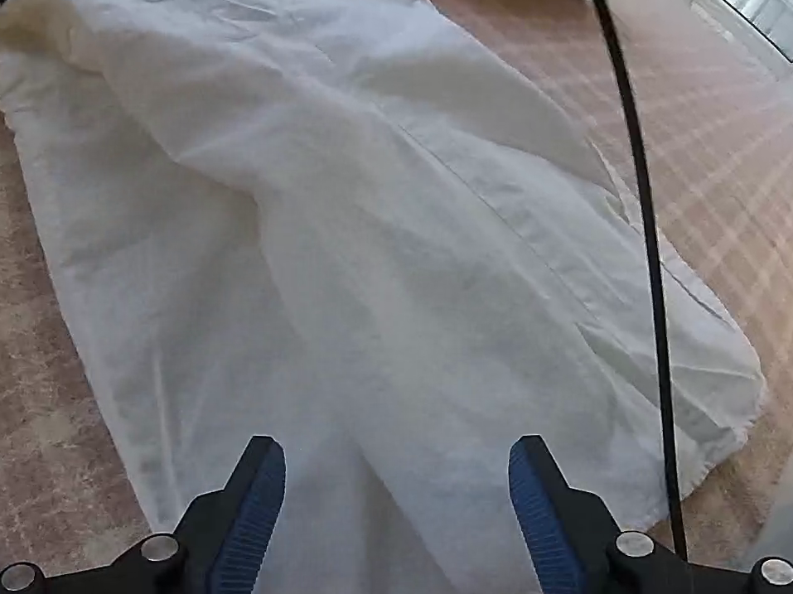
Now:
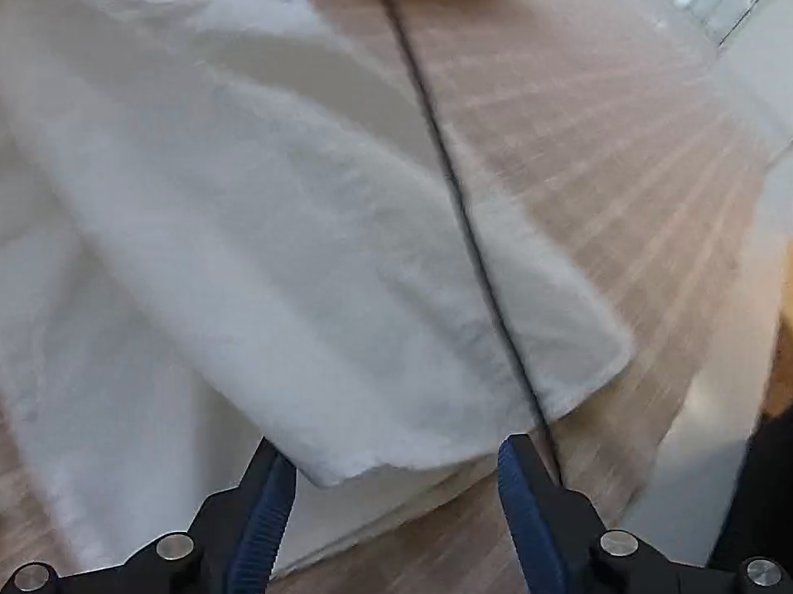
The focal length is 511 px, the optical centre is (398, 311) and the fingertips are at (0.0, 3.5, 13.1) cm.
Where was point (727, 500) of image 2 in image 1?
out of view
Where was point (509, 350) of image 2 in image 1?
[666, 390]
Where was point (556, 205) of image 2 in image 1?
[681, 233]
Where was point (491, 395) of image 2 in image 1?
[648, 442]
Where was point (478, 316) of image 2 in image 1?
[643, 354]
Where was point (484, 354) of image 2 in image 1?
[645, 398]
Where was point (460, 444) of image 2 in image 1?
[624, 506]
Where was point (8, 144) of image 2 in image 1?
[111, 138]
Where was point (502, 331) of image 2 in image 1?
[663, 370]
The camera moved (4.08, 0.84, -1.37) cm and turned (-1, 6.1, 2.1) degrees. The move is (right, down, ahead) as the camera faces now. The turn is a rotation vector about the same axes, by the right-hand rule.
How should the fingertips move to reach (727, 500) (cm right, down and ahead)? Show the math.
Same point in image 1: out of view, so can't triangulate
Depth by eye ≈ 22.8 cm
Right of the camera ≈ 18.4 cm
Down from the camera ≈ 10.6 cm
From the fingertips = (right, down, depth) − fingertips = (18.4, 10.6, 22.8) − (0.0, 3.5, 13.1) = (18.4, 7.1, 9.7) cm
Between the fingers? no
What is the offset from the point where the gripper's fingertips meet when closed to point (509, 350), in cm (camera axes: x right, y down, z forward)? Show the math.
Same point in image 1: (666, 390)
Lens distortion: too large to triangulate
Depth by eye ≈ 20.7 cm
Right of the camera = (x − centre x) × depth ÷ focal length = (509 − 398) × 20.7 ÷ 511 = 4.5 cm
Down from the camera = (y − centre y) × depth ÷ focal length = (350 − 311) × 20.7 ÷ 511 = 1.6 cm
From the fingertips = (right, down, depth) − fingertips = (4.5, 1.6, 20.7) − (0.0, 3.5, 13.1) = (4.5, -1.9, 7.6) cm
Between the fingers? no
